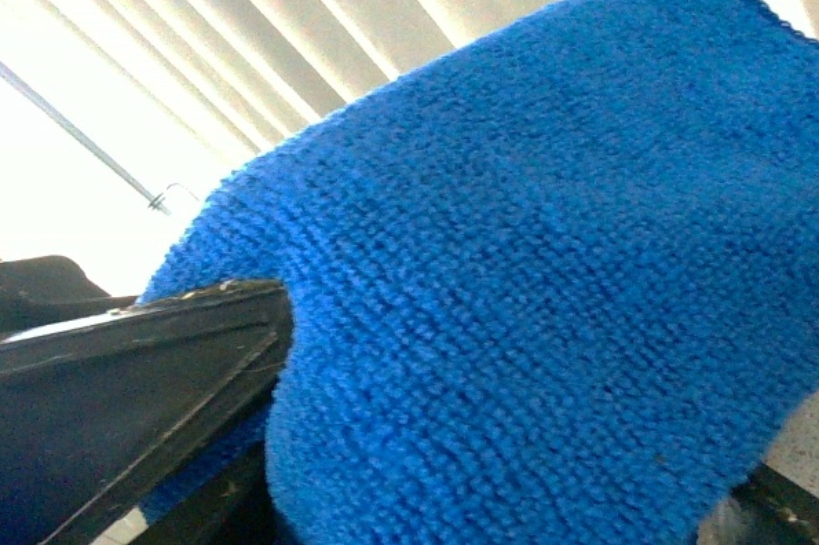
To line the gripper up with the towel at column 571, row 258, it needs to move 10 millimeters to the right.
